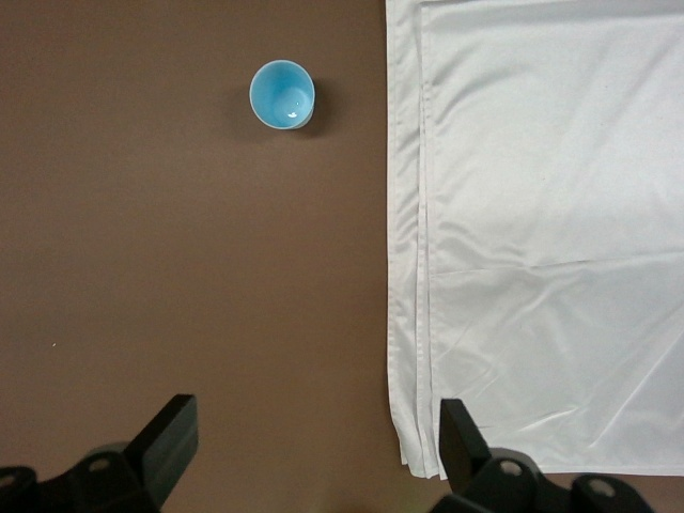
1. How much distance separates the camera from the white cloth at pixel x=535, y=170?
I'd say 56.3 centimeters.
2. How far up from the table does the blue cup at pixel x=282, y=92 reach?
Its top is 6.6 centimeters up.
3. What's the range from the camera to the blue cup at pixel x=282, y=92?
Roughly 54.4 centimeters.
